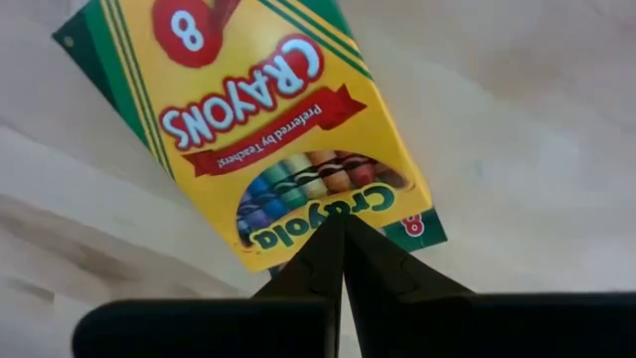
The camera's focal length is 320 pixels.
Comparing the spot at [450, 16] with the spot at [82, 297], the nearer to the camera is the spot at [450, 16].
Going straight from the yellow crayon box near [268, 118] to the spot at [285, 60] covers 1.6 cm.
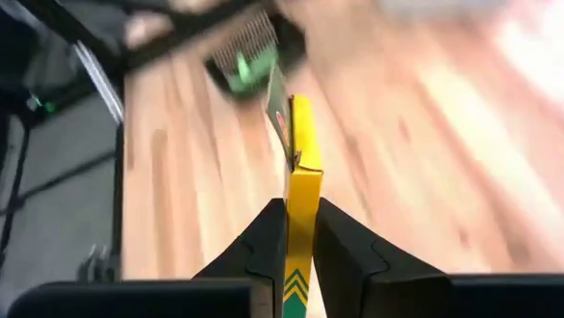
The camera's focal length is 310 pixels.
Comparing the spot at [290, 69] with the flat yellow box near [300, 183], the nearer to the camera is the flat yellow box near [300, 183].
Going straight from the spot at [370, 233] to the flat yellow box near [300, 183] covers 2.3 cm.
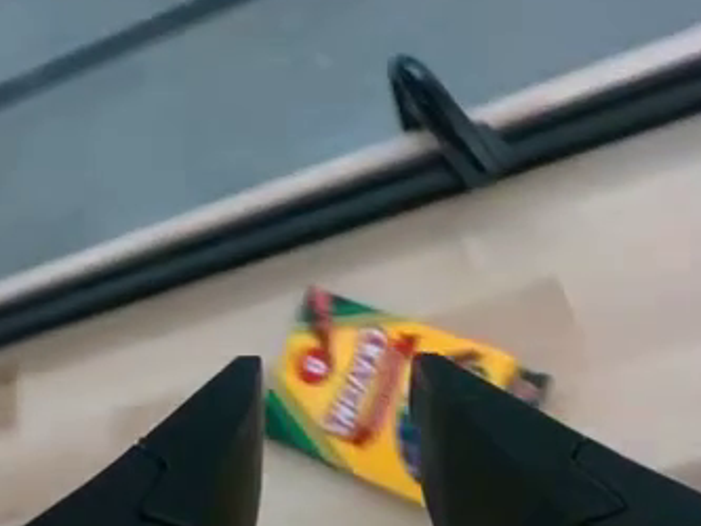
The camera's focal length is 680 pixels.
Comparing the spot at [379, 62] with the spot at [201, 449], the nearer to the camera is the spot at [201, 449].
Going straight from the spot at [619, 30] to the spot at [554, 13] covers 12.5 cm.
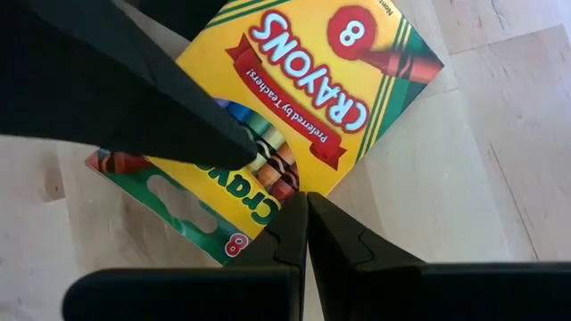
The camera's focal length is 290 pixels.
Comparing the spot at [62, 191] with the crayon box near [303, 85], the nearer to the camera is the crayon box near [303, 85].
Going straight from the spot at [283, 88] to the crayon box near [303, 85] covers 0.7 cm.
